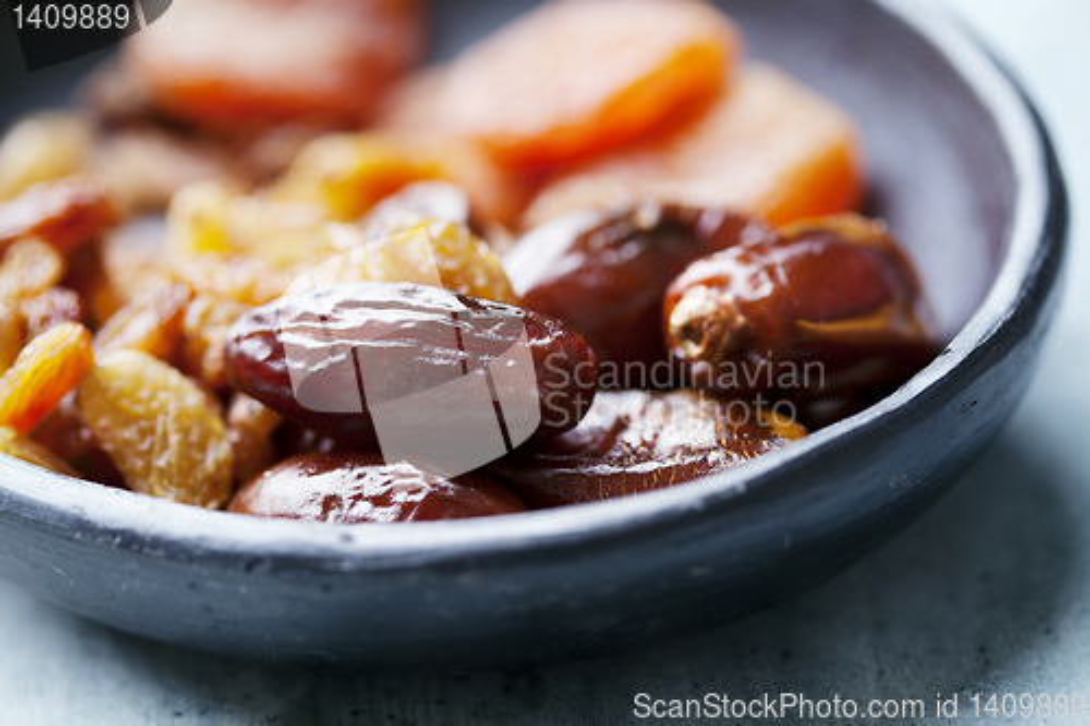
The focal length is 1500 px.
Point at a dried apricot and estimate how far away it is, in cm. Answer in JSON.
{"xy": [729, 158], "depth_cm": 21.3}
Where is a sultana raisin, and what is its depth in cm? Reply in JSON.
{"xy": [419, 262], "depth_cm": 15.5}
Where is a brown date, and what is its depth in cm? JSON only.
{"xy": [415, 371], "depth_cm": 14.5}
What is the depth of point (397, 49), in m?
0.25
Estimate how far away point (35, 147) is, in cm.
21.8
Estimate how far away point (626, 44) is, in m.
0.22
